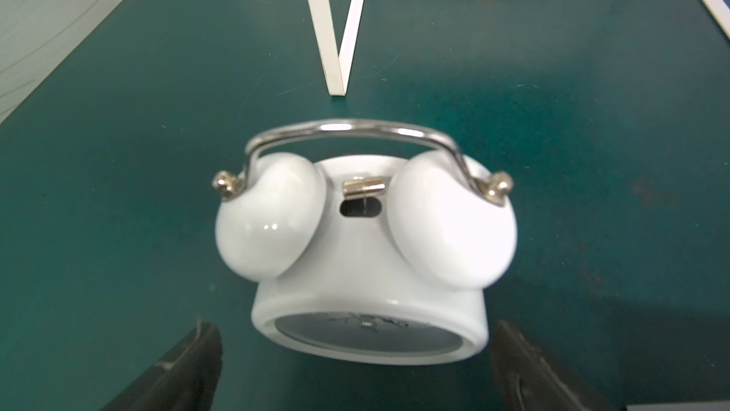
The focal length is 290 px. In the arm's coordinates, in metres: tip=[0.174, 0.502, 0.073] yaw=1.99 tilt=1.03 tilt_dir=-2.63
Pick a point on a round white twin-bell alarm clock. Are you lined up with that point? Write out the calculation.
Round white twin-bell alarm clock: at (372, 242)
Where the gripper would land if it went straight down: (374, 357)
Gap right in the picture: about 0.007 m
Gap up in the picture: about 0.024 m
Picture right, in the arm's axes = (cos(yaw), sin(yaw)) = (cos(1.99), sin(1.99)) = (-0.407, 0.913)
Picture up, in the arm's axes = (-sin(yaw), cos(yaw)) = (-0.913, -0.407)
Move = gap right * picture right + gap up * picture up = 0.007 * (-0.407, 0.913) + 0.024 * (-0.913, -0.407) = (-0.025, -0.003) m
Target = tip + move = (0.174, 0.502) + (-0.025, -0.003) = (0.149, 0.499) m
Length of the move = sqrt((-0.025)^2 + (-0.003)^2) = 0.025 m
Lined up (within 0.02 m)? 0.025 >= 0.02, so no
